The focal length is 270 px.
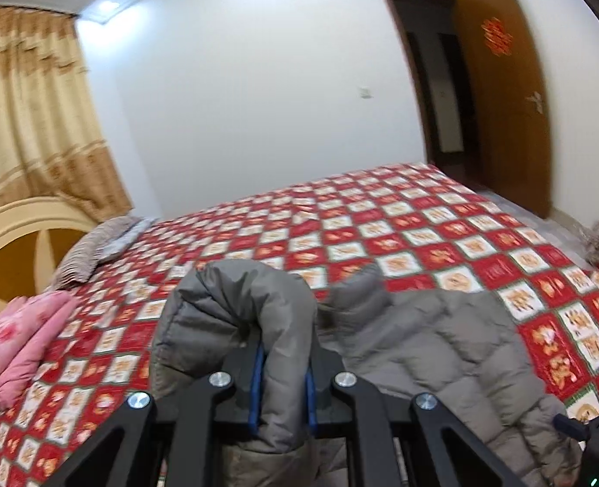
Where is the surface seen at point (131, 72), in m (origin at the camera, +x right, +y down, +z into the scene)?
(-1.473, -1.596, 1.670)

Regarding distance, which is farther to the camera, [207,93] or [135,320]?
[207,93]

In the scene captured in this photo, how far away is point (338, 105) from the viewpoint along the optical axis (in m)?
1.905

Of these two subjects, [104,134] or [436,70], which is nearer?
[104,134]

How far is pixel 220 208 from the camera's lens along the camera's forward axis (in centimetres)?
131.2

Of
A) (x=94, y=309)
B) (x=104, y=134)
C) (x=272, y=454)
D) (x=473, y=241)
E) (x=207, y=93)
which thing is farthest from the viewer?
(x=207, y=93)

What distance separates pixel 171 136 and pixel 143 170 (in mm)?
414

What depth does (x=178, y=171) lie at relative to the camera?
2.121 m

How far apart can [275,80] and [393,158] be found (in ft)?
3.787

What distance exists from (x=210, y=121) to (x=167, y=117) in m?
0.402

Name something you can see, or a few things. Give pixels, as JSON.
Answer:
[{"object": "pink folded blanket", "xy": [12, 347]}]

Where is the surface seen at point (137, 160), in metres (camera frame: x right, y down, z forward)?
(-1.439, -0.777, 1.986)

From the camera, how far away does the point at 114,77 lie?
166.1cm

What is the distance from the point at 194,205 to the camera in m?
2.252

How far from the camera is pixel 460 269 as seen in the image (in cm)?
43.8

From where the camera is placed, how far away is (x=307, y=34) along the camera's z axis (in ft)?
5.371

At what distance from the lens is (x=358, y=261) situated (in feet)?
1.798

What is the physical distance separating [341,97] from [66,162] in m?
2.040
